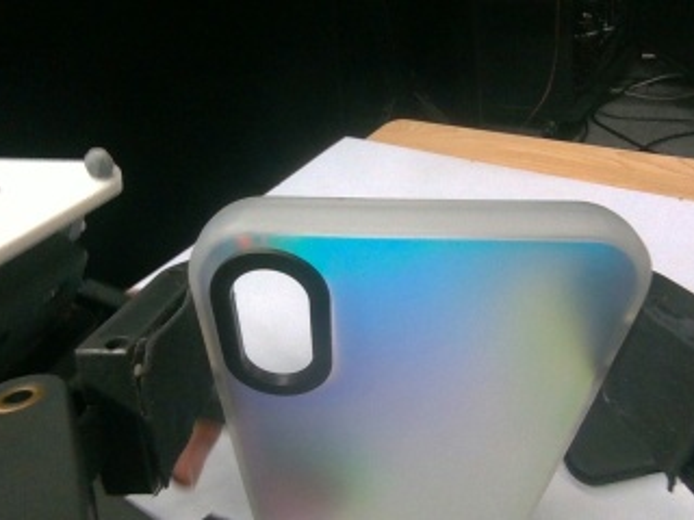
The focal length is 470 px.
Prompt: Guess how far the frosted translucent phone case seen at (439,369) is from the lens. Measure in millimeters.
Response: About 77 mm.

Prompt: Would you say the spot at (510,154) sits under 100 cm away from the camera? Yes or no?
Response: Yes.

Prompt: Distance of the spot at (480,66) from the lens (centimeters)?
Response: About 144.7 cm.

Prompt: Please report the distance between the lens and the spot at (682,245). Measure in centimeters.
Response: About 34.2 cm.

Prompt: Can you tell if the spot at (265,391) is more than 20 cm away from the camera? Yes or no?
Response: No.

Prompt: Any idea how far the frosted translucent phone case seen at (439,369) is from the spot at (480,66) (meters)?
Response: About 1.555 m.

